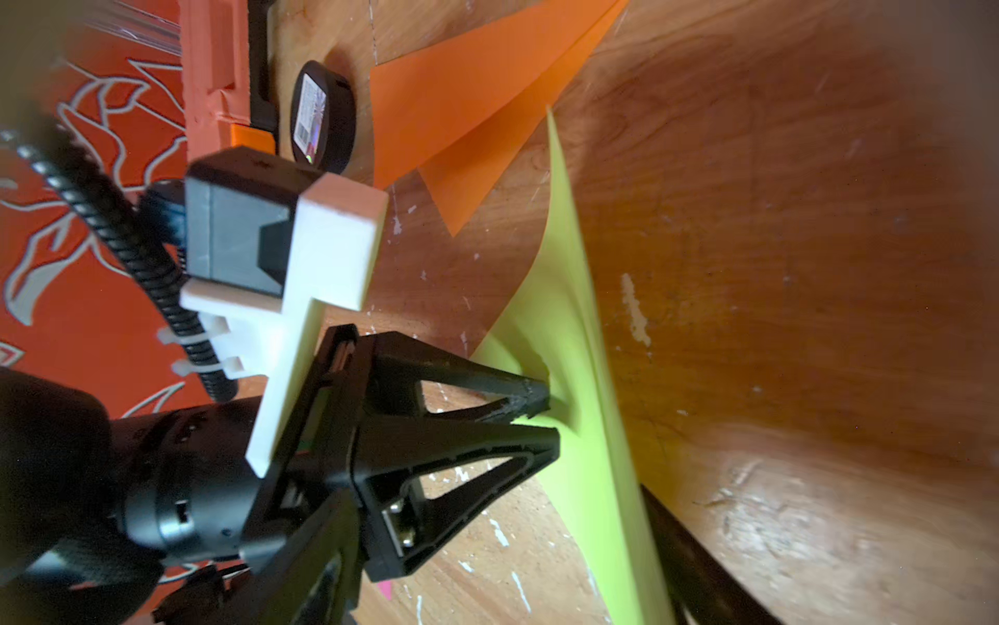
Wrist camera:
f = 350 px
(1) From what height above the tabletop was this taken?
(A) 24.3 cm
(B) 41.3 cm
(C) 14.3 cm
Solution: (C) 14.3 cm
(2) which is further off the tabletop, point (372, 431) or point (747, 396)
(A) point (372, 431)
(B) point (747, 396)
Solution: (A) point (372, 431)
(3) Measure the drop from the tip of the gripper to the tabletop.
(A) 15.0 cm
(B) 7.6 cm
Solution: (B) 7.6 cm
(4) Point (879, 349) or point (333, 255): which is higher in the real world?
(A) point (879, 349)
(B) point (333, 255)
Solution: (B) point (333, 255)
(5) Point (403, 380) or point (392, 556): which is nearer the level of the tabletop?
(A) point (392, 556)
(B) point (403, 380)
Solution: (B) point (403, 380)
